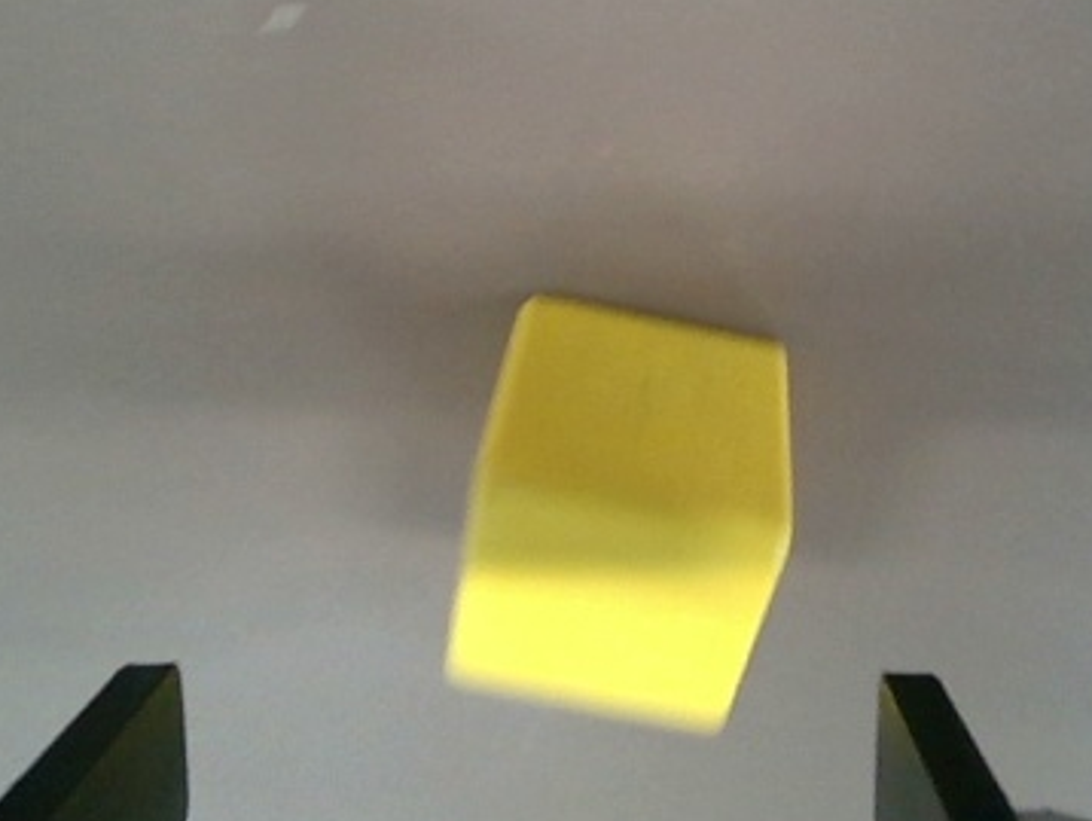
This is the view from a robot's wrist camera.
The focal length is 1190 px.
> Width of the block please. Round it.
5 cm
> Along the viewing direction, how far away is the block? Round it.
19 cm
